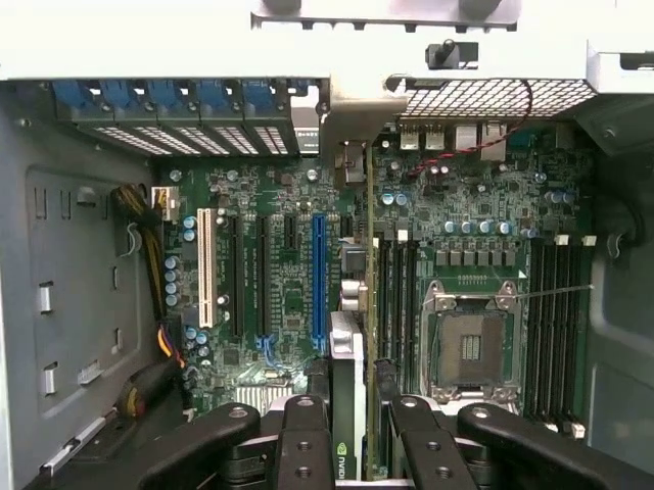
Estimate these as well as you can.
If a scanner swept across the photo starting from its left edge, which would it reach first, the square processor socket or the white connector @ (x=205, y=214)?
(a) the square processor socket (b) the white connector
b
Loading items starting from the right side of the image, is the square processor socket loaded after or before the white connector?
(a) after (b) before
b
To slide the motherboard @ (x=477, y=234) away from the centre of the photo, which side of it should I push, left or right?
(a) left (b) right
a
